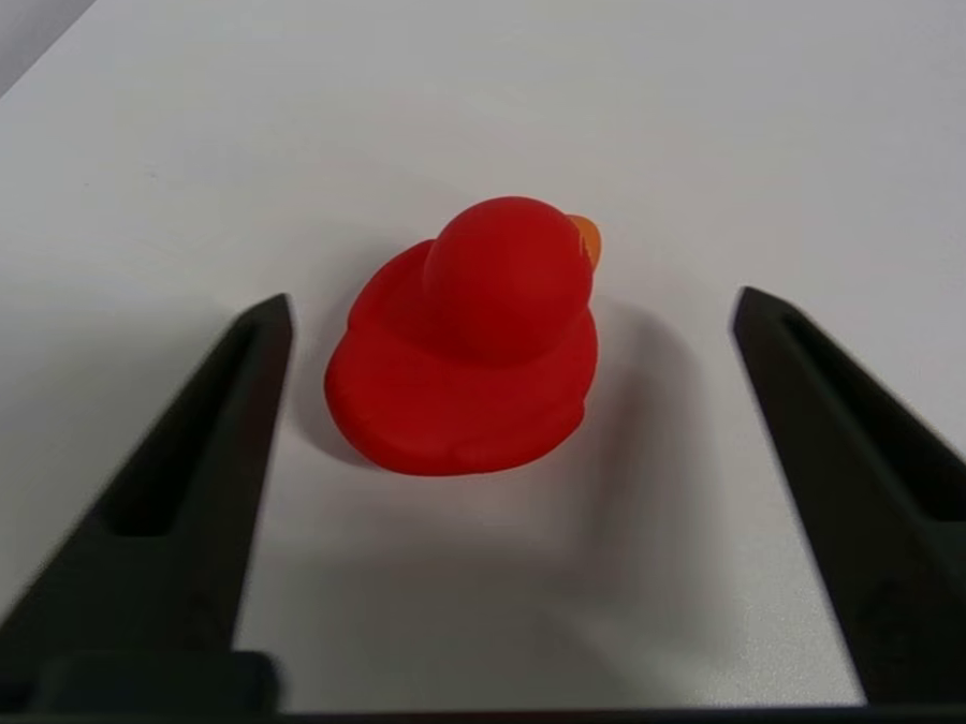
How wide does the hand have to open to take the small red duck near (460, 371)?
approximately 4 cm
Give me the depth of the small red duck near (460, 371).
approximately 12 cm
